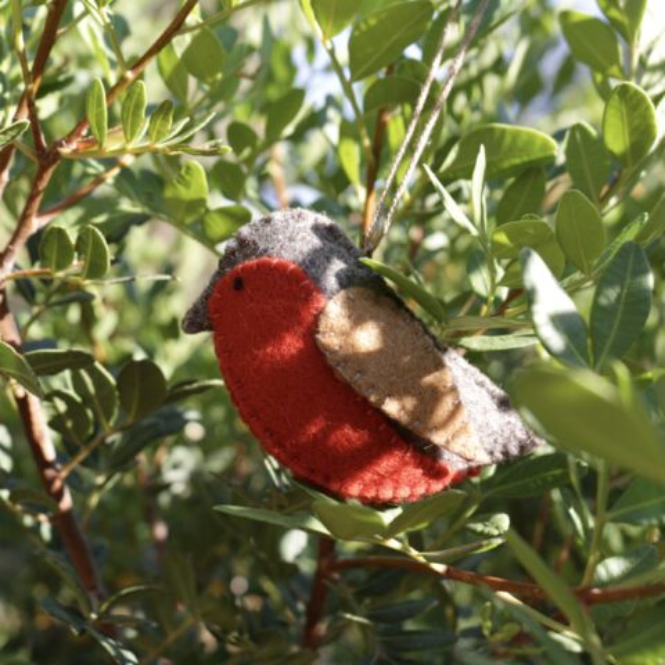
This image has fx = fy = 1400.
Which of the red felt breast or the thin twig seen at <374, 168> is the shorter distance from the camera? Answer: red felt breast
Which of the spot at pixel <588, 431> or the felt bird ornament is the shorter distance from the camera? Answer: spot at pixel <588, 431>
Which of the spot at pixel <108, 408> or the tan wool wing is the shorter distance from the camera? Answer: tan wool wing
How far off is the oval leaf seen at <621, 304> from whoever took this picture, in centimeters? Digits only. Answer: 33.3
Quick one: depth of the spot at pixel <276, 421>, in centimeters? Digits only. Answer: 37.9
